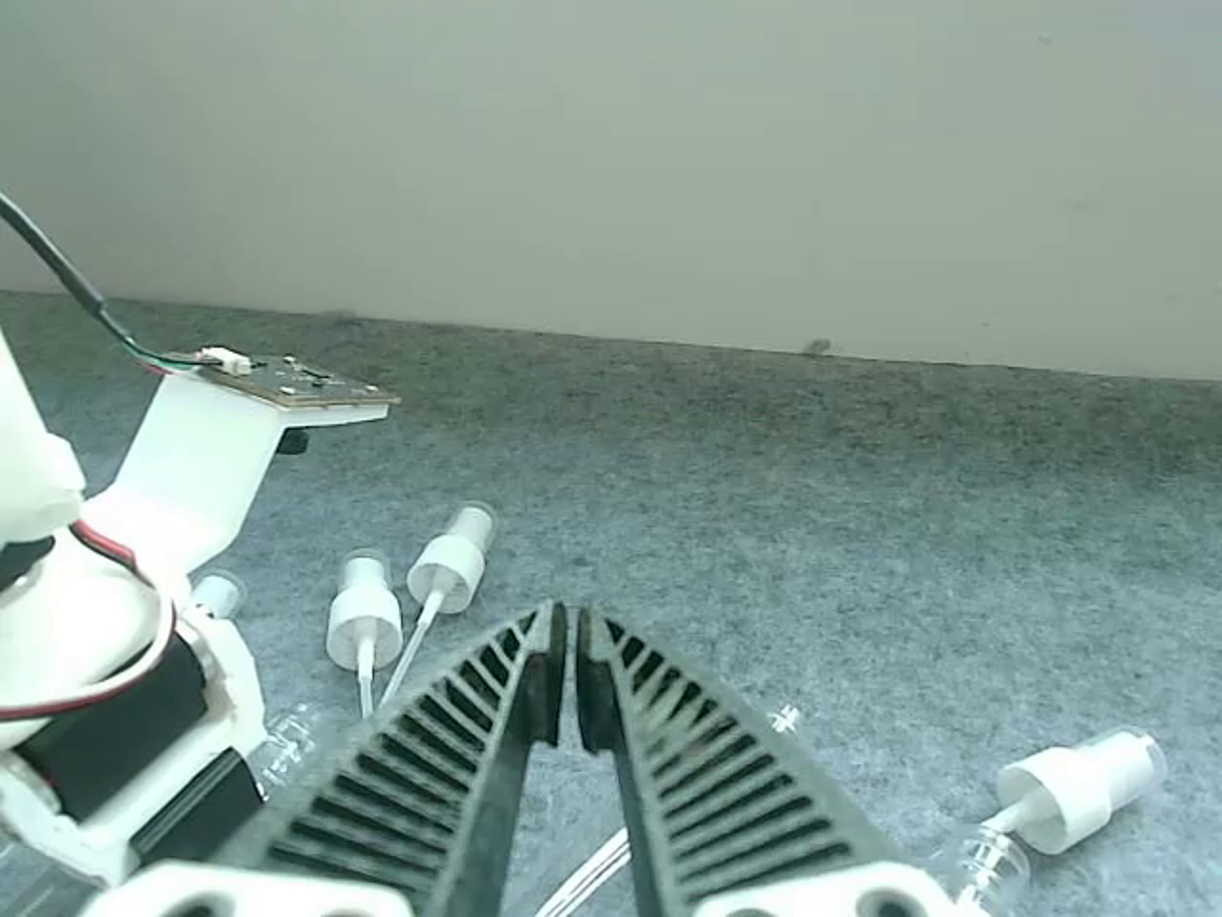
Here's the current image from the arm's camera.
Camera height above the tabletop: 21.5 cm
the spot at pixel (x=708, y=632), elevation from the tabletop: 0.0 cm
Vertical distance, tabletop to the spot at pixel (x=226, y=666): 8.6 cm
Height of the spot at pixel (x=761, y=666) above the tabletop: 0.0 cm
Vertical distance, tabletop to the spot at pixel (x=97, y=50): 13.7 cm
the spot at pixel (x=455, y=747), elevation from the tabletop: 13.5 cm
